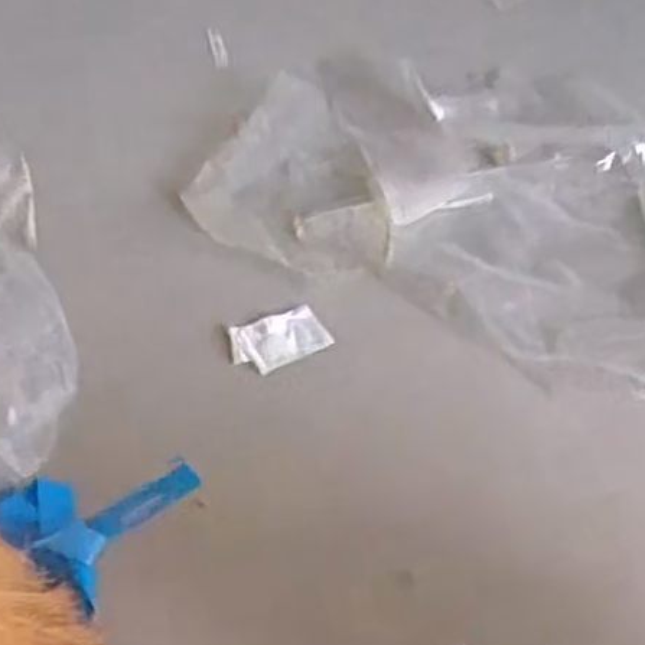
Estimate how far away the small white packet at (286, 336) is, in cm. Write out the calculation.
Endpoints: (231, 361), (329, 331)
Physical size ≈ 14.3 cm
Apparent size = sqrt((329 - 231)^2 + (361 - 331)^2) = 102 px
Focal length ≈ 950 px
Depth = focal length * physical size / apparent size = 950 * 14.3 / 102 = 133.2 cm
